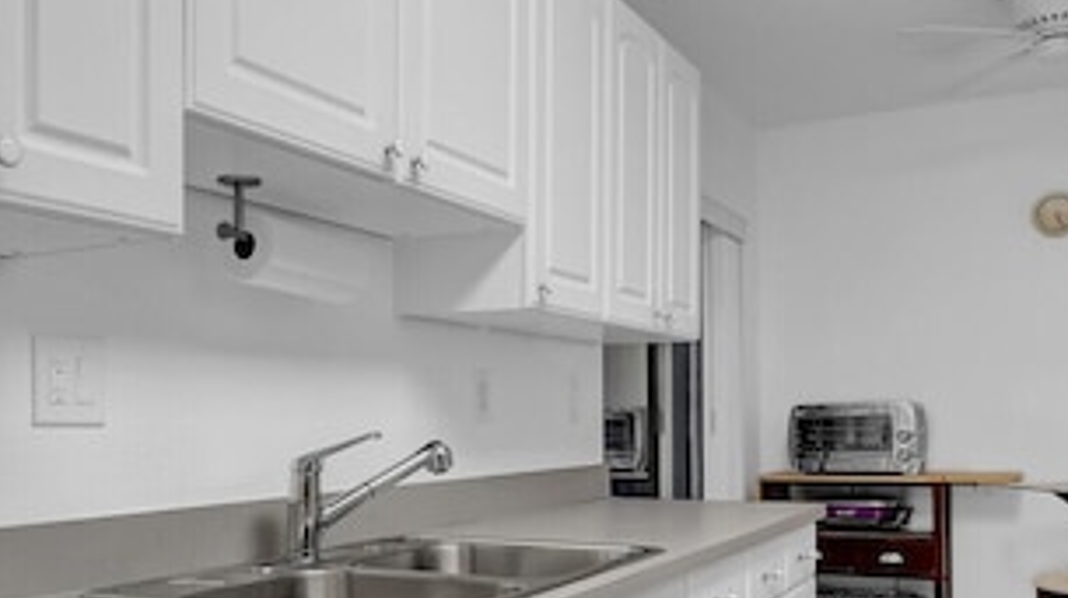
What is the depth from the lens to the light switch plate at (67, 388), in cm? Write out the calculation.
Edges: (67, 338), (67, 428)
True size across the line of sight ≈ 12.6 cm
Size in the image = 428 − 338 = 90 px
Focal length ≈ 1170 px
Distance = focal length × true size / size in the image = 1170 × 12.6 / 90 = 163.8 cm
